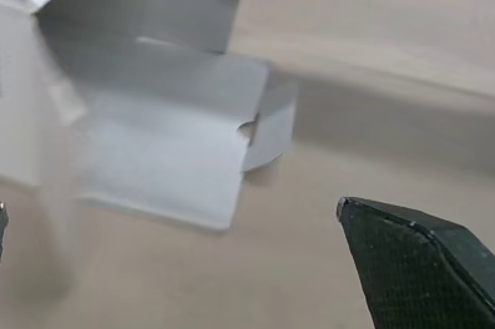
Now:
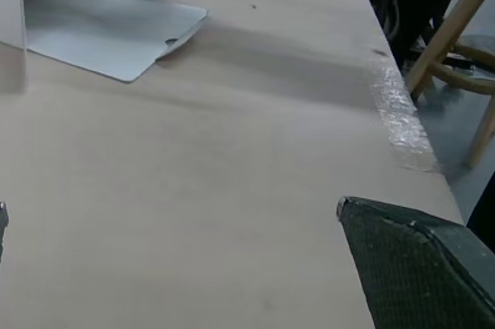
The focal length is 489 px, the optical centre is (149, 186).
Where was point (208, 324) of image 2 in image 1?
[321, 279]
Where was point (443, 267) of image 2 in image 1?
on the gripper
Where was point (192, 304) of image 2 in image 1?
[305, 259]
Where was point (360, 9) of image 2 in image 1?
out of view
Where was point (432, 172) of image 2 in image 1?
out of view
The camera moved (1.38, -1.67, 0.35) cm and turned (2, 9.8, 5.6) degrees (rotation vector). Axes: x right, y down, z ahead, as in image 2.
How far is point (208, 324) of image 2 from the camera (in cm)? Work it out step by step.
Same point in image 1: (321, 279)
Lens distortion: small
Without the rotation = (321, 279) rotated by (-2, -9.8, -5.6) degrees = (241, 280)
Parallax in y = 280 - 324 = -44 px
Pixels from centre = 280 - 186 = 94 px
Depth = (focal length × move down - pixels from centre × move ahead) / parallax = (489 × (-1.67) - 94 × 0.35) / (-44) = (-816.63 - 32.9) / (-44) = -849.53 / (-44) = 19.3 cm
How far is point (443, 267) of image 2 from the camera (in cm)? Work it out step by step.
Same point in image 1: it moves with the camera, so can't triangulate
Depth ≈ 6.9 cm
